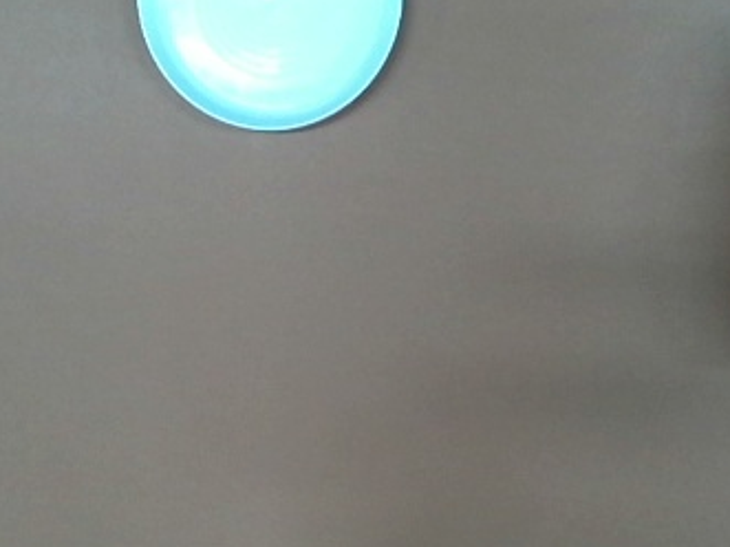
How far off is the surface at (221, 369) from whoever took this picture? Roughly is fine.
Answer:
65 cm.
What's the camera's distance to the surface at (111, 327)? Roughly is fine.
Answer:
65 cm.
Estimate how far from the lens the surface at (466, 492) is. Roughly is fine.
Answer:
67 cm.
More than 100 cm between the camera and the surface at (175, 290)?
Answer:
No.
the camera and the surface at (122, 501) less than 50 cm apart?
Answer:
No.
